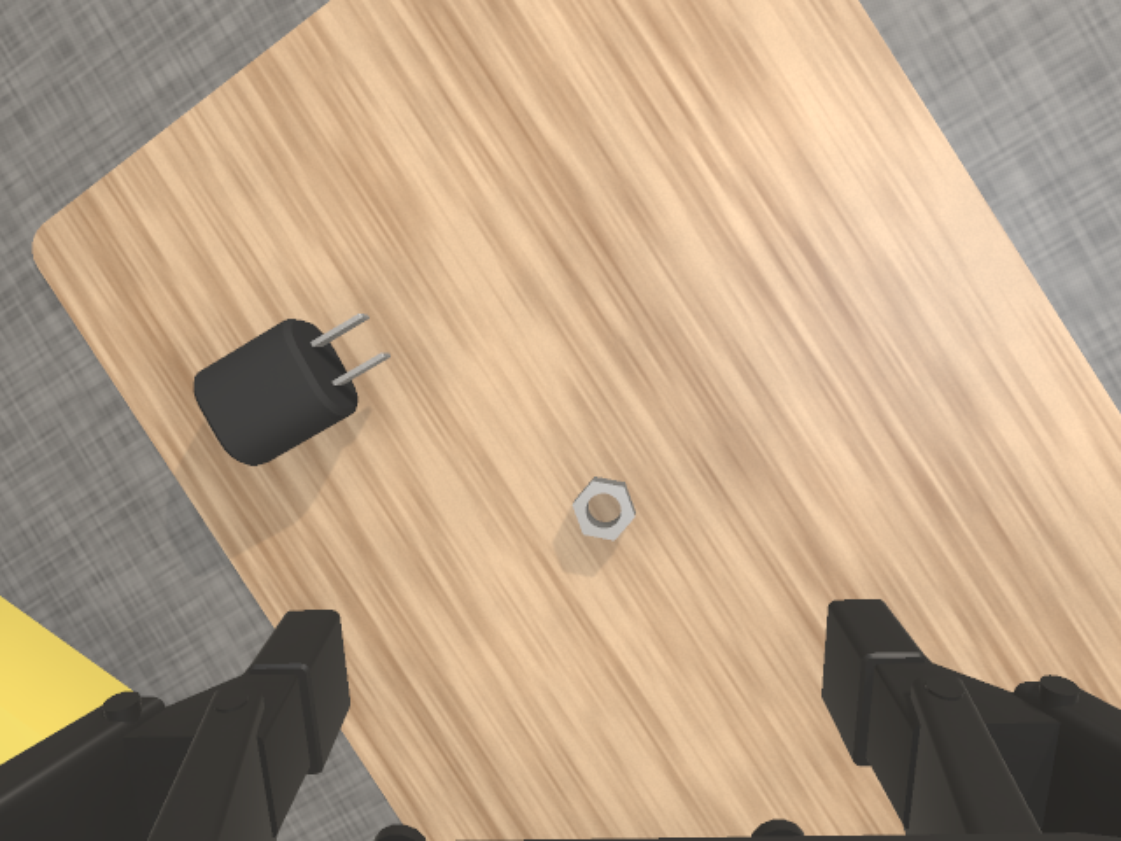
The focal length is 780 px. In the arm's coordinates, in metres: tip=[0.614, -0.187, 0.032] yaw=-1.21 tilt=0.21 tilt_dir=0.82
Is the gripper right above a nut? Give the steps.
Nut: at (594, 524)
Spot straight below the gripper: (610, 530)
Offset right in the picture ≈ -0.004 m
Offset up in the picture ≈ 0.000 m
Picture right, in the arm's axes = (cos(yaw), sin(yaw)) = (cos(-1.21), sin(-1.21)) = (0.353, -0.936)
Picture up, in the arm's axes = (-sin(yaw), cos(yaw)) = (0.936, 0.353)
Move = offset right * picture right + offset up * picture up = -0.004 * (0.353, -0.936) + 0.000 * (0.936, 0.353) = (-0.001, 0.004) m
New position = tip + move = (0.614, -0.187) + (-0.001, 0.004) = (0.613, -0.183) m
Distance to move = sqrt((-0.001)^2 + 0.004^2) = 0.004 m
Lined up (within 0.02 m)? 0.004 < 0.02, so yes
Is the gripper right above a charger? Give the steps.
Charger: at (279, 389)
Spot straight below the gripper: (610, 530)
Offset right in the picture ≈ -0.089 m
Offset up in the picture ≈ 0.043 m
Picture right, in the arm's axes = (cos(yaw), sin(yaw)) = (cos(-1.21), sin(-1.21)) = (0.353, -0.936)
Picture up, in the arm's axes = (-sin(yaw), cos(yaw)) = (0.936, 0.353)
Move = offset right * picture right + offset up * picture up = -0.089 * (0.353, -0.936) + 0.043 * (0.936, 0.353) = (0.009, 0.098) m
New position = tip + move = (0.614, -0.187) + (0.009, 0.098) = (0.623, -0.089) m
Distance to move = sqrt(0.009^2 + 0.098^2) = 0.098 m
Lined up (within 0.02 m)? 0.098 >= 0.02, so no
